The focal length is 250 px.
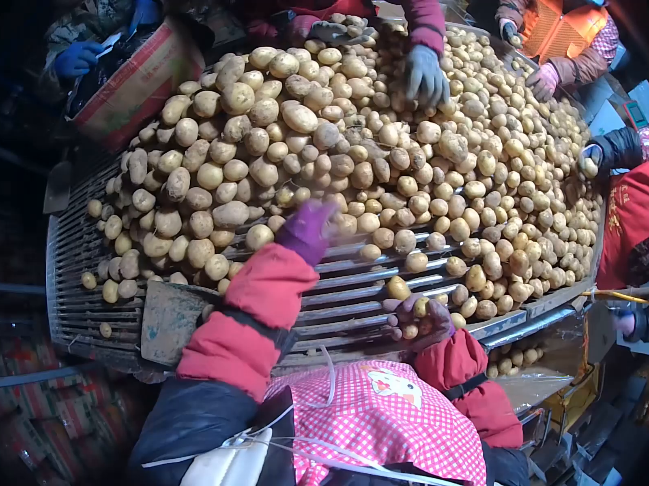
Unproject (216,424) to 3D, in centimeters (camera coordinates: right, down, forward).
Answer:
(-10.7, 18.0, 18.3)

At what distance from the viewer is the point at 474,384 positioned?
297 mm

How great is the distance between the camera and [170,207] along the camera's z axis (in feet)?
1.523

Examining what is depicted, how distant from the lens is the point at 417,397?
21.7 cm

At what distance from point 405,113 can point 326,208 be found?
1.114ft

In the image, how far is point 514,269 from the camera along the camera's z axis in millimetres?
407

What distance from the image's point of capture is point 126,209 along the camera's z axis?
513mm

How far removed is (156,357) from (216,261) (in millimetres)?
273

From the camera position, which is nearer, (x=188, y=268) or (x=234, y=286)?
(x=234, y=286)

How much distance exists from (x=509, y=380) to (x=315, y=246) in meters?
0.742

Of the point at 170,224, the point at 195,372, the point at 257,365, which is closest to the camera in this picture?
the point at 195,372

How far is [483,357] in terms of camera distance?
1.051 ft

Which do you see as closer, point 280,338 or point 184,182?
point 280,338

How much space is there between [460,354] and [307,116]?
1.601 feet

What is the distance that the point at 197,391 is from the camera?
0.711 feet

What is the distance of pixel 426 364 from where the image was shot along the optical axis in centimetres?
35.2

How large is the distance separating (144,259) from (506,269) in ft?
2.893

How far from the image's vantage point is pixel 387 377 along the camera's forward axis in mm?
261

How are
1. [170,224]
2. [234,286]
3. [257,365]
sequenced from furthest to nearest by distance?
[170,224], [234,286], [257,365]

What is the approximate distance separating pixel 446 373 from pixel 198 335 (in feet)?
1.215

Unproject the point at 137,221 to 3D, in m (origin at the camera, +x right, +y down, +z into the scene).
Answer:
(-0.487, -0.058, 0.517)

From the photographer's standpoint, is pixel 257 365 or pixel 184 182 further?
pixel 184 182

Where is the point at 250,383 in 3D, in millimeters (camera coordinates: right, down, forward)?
(-97, 187, 285)
